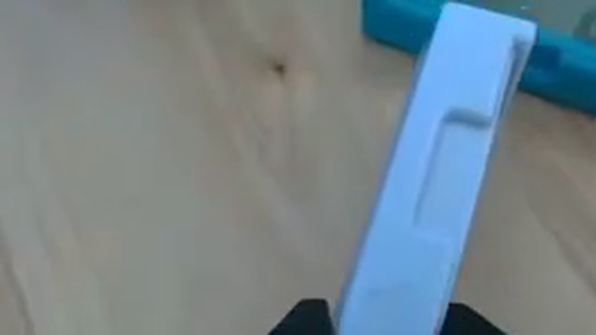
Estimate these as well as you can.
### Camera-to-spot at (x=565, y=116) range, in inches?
6.0 inches

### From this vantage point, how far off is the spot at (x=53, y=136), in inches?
6.0 inches

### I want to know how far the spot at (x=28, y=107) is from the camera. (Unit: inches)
6.1 inches

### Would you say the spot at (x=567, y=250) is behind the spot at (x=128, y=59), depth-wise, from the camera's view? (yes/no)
no

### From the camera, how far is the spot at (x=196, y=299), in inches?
5.3 inches

